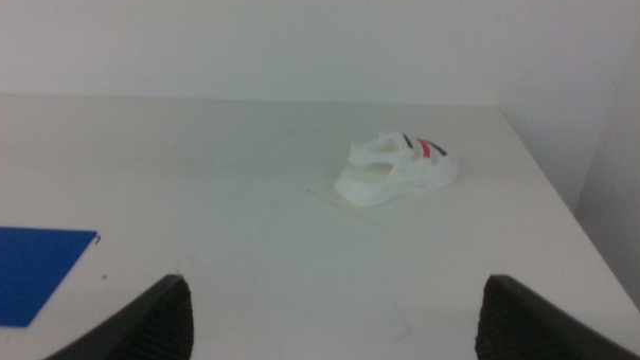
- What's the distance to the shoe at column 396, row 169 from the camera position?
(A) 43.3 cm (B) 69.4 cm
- (A)
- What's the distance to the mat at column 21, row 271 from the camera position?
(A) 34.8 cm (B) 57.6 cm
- (A)
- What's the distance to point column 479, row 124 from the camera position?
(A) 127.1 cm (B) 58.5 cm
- (B)
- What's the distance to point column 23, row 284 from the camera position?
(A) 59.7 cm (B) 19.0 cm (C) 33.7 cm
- (C)
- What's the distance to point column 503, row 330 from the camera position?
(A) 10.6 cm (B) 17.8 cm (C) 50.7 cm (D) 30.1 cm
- (A)
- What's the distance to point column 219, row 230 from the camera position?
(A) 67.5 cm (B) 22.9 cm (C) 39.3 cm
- (C)
